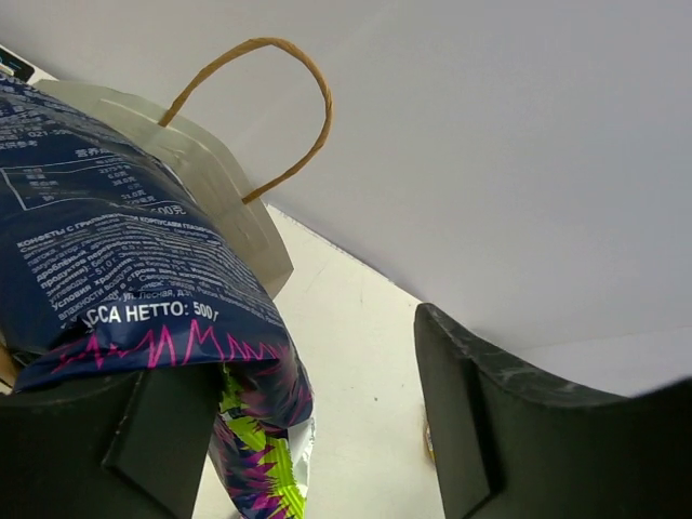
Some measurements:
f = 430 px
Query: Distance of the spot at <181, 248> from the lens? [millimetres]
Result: 109
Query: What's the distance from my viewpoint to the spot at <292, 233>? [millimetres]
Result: 665
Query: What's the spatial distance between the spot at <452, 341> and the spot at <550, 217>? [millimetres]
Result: 561
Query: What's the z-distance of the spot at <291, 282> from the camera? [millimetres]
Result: 634
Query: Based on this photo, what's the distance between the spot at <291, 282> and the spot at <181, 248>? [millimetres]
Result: 527
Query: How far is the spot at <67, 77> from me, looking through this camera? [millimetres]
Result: 488
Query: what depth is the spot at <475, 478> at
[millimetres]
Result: 85
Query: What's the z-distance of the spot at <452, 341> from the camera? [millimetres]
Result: 104
